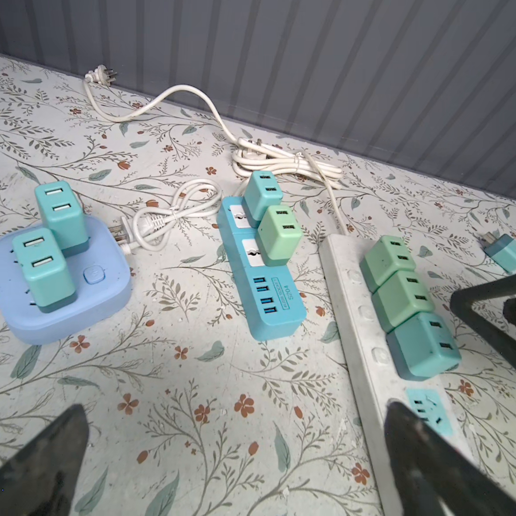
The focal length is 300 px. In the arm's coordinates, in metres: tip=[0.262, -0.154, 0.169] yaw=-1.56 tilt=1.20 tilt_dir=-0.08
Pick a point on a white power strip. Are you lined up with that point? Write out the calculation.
White power strip: pixel (378, 384)
Going straight down, the gripper lands at: (178, 484)
Gap right in the picture ≈ 0.162 m
Gap up in the picture ≈ 0.066 m
Picture right, in the arm's axes = (cos(yaw), sin(yaw)) = (cos(-1.56), sin(-1.56)) = (0.011, -1.000)
Picture up, in the arm's axes = (-sin(yaw), cos(yaw)) = (1.000, 0.011)
Move = gap right · picture right + gap up · picture up = 0.162 · (0.011, -1.000) + 0.066 · (1.000, 0.011) = (0.068, -0.161) m
New position = tip + move = (0.262, -0.154) + (0.068, -0.161) = (0.330, -0.315) m
Length of the move = √(0.068² + (-0.161)²) = 0.175 m
Lined up (within 0.02 m)? 0.175 ≥ 0.02, so no
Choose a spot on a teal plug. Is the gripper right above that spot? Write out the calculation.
Teal plug: pixel (62, 213)
Going straight down, the gripper lands at: (178, 484)
Gap right in the picture ≈ -0.114 m
Gap up in the picture ≈ 0.148 m
Picture right, in the arm's axes = (cos(yaw), sin(yaw)) = (cos(-1.56), sin(-1.56)) = (0.011, -1.000)
Picture up, in the arm's axes = (-sin(yaw), cos(yaw)) = (1.000, 0.011)
Move = gap right · picture right + gap up · picture up = -0.114 · (0.011, -1.000) + 0.148 · (1.000, 0.011) = (0.147, 0.116) m
New position = tip + move = (0.262, -0.154) + (0.147, 0.116) = (0.409, -0.038) m
Length of the move = √(0.147² + 0.116²) = 0.187 m
Lined up (within 0.02 m)? 0.187 ≥ 0.02, so no
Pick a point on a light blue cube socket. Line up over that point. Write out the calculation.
Light blue cube socket: pixel (422, 346)
Going straight down, the gripper lands at: (178, 484)
Gap right in the picture ≈ 0.181 m
Gap up in the picture ≈ 0.082 m
Picture right, in the arm's axes = (cos(yaw), sin(yaw)) = (cos(-1.56), sin(-1.56)) = (0.011, -1.000)
Picture up, in the arm's axes = (-sin(yaw), cos(yaw)) = (1.000, 0.011)
Move = gap right · picture right + gap up · picture up = 0.181 · (0.011, -1.000) + 0.082 · (1.000, 0.011) = (0.084, -0.180) m
New position = tip + move = (0.262, -0.154) + (0.084, -0.180) = (0.346, -0.334) m
Length of the move = √(0.084² + (-0.180)²) = 0.199 m
Lined up already (within 0.02 m)? 0.199 ≥ 0.02, so no
